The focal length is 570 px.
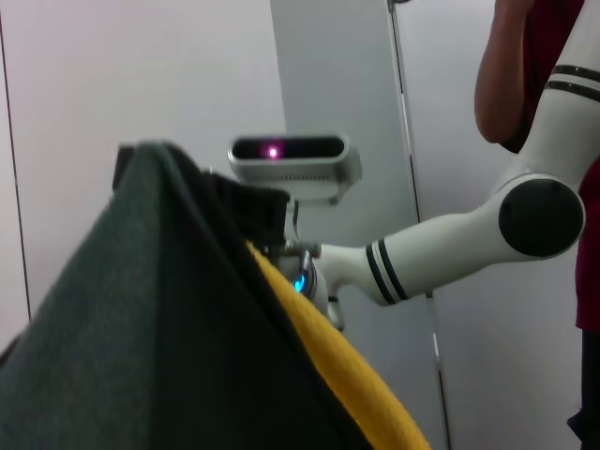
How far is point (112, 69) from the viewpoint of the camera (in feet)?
2.64

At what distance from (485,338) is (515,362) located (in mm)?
76

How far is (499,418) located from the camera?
1245 millimetres

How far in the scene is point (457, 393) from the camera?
1286mm

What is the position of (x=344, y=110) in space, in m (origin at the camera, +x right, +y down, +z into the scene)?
(0.123, -0.286, 1.388)

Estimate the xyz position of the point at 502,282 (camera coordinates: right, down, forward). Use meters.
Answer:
(0.458, 0.121, 1.259)

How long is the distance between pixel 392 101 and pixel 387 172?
170 mm

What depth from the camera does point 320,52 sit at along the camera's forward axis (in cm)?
143.7

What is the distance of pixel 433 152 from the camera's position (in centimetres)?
130.9

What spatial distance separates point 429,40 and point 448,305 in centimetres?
61.5

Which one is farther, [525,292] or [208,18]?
[525,292]

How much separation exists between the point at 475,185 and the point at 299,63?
1.757 ft

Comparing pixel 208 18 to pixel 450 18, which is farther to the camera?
pixel 450 18

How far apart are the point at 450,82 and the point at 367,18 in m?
0.27

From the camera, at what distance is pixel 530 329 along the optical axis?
123.5 centimetres

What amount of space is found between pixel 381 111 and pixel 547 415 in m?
0.76

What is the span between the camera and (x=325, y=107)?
1.41 m

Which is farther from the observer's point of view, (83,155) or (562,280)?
(562,280)

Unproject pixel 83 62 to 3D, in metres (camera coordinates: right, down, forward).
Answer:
(-0.293, -0.231, 0.804)

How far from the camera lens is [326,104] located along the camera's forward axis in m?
1.41

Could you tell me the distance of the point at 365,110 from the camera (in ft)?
4.50
